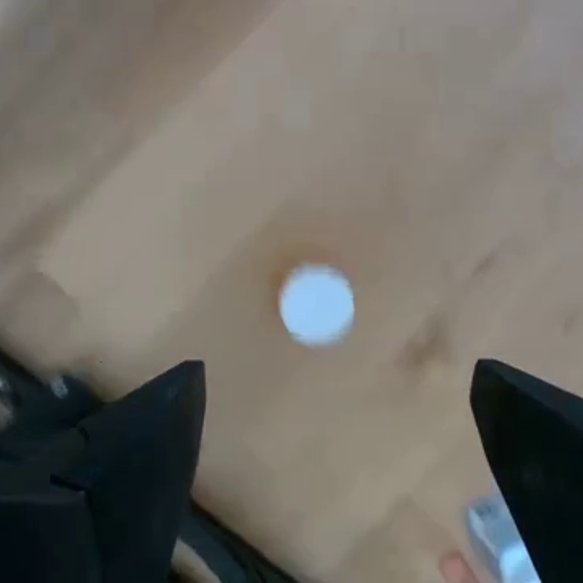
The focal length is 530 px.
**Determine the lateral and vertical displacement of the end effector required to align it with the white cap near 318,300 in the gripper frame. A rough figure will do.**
8 millimeters right, 56 millimeters down.

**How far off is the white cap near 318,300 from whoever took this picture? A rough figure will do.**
321 millimeters.

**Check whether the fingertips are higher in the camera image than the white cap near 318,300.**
Nope.

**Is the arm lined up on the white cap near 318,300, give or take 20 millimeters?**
Nope.

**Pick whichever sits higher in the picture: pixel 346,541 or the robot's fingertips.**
The robot's fingertips.

